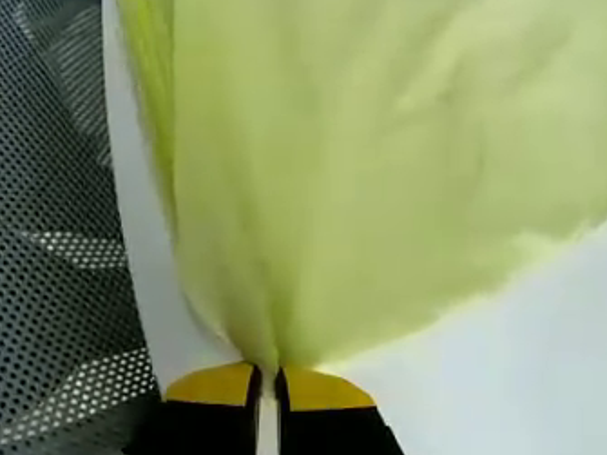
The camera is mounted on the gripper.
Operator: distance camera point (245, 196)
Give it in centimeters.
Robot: 12.8 centimeters or so.
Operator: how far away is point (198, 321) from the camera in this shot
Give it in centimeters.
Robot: Looks like 12.6 centimeters.
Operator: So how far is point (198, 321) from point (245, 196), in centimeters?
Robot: My estimate is 4.6 centimeters.
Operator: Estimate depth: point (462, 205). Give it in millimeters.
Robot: Looks like 126 millimeters.
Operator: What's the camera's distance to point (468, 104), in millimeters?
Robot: Around 131 millimeters.
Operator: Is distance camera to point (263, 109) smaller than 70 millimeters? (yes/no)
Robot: No.
